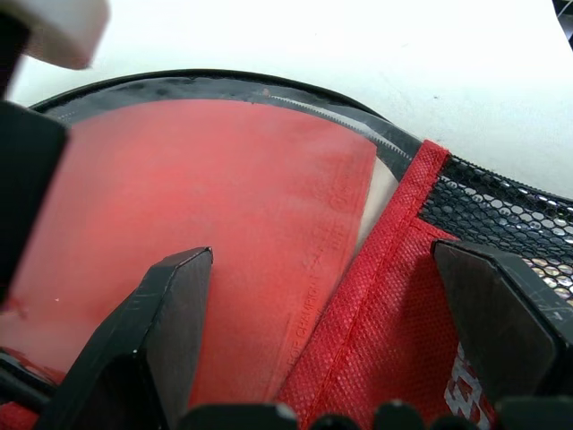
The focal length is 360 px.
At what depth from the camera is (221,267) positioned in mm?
106

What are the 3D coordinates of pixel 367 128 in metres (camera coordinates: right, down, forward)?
(0.033, -0.036, 0.143)

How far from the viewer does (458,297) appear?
0.284 ft

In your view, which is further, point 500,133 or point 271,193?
point 500,133

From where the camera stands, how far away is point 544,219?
0.364ft

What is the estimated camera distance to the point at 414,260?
0.10 m

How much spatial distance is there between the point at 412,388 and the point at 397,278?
29mm

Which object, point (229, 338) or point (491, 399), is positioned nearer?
point (491, 399)

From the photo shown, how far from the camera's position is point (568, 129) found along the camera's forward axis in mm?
157

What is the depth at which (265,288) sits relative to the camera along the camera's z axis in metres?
0.10

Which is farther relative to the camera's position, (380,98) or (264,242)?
(380,98)

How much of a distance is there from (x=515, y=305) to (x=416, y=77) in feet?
0.48

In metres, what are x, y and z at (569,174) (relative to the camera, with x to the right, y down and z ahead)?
(0.116, -0.017, 0.143)

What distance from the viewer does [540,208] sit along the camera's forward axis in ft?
0.37

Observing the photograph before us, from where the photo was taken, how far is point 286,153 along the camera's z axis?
5.24 inches

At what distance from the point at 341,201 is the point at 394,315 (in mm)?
41

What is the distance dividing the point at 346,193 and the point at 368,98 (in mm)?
73
